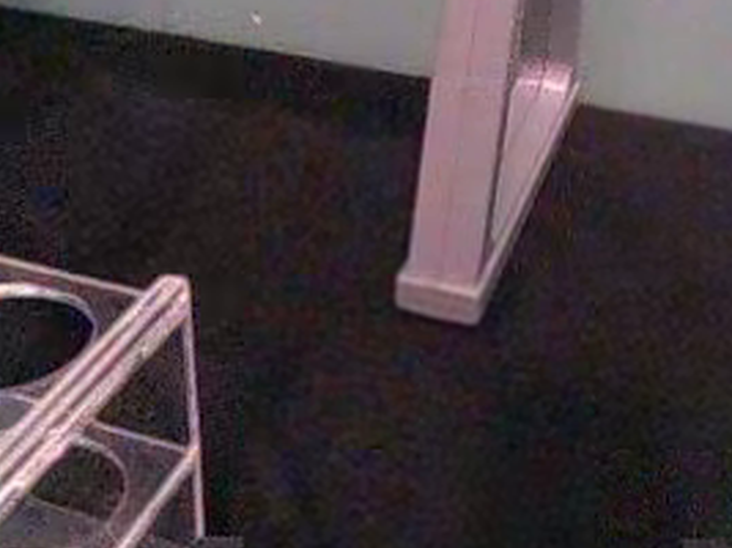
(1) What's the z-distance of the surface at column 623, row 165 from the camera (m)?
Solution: 0.405 m
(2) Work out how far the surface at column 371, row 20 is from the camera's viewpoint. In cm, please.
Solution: 47.2 cm
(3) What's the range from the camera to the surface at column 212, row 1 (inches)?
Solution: 19.4 in
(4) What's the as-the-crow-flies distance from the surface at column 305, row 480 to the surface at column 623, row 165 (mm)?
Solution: 204 mm
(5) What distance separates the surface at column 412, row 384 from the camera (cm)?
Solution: 29.1 cm
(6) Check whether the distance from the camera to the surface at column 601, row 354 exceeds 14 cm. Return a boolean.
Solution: True
